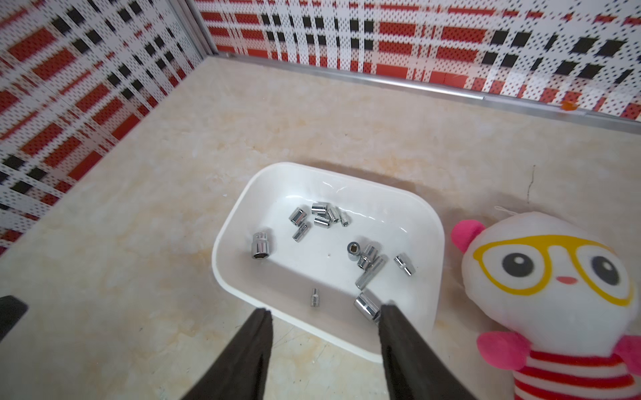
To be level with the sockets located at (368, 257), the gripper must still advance 0.161 m.
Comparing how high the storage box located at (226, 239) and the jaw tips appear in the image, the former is higher.
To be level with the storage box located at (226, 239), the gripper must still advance 0.166 m.
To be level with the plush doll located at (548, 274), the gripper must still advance 0.081 m.
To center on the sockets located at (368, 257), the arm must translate right.
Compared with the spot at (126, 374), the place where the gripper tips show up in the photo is higher.
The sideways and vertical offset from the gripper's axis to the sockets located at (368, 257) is 0.057 m to the right and 0.104 m down.
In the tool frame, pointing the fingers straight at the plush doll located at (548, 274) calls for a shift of 0.190 m to the right and 0.051 m down.
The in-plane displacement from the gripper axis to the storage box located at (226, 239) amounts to 0.122 m to the left and 0.082 m down.
